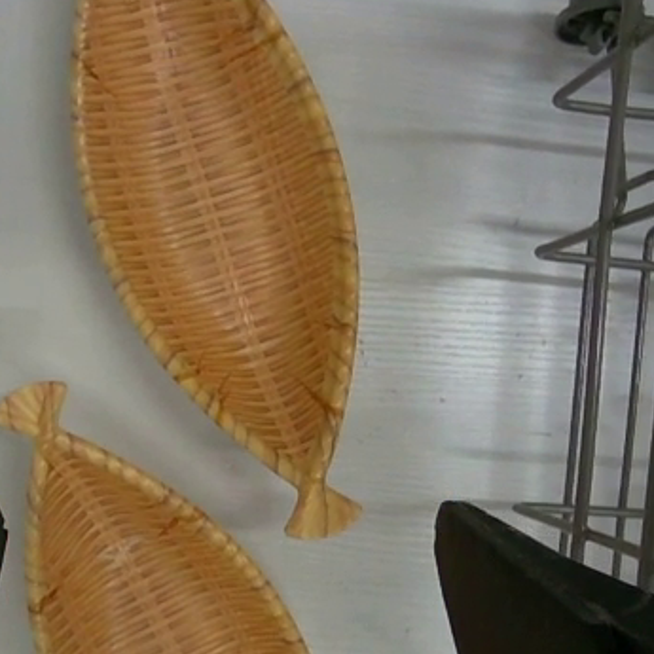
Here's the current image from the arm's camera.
Q: Suppose the rack wheel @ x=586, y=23 gets bumped rightward in the photo. Does that move it toward the centre?
Options: yes | no
A: no
Q: If I pad the canvas so the rack wheel ends up centred, which side needs no padding, left or right?
Options: right | left
A: left
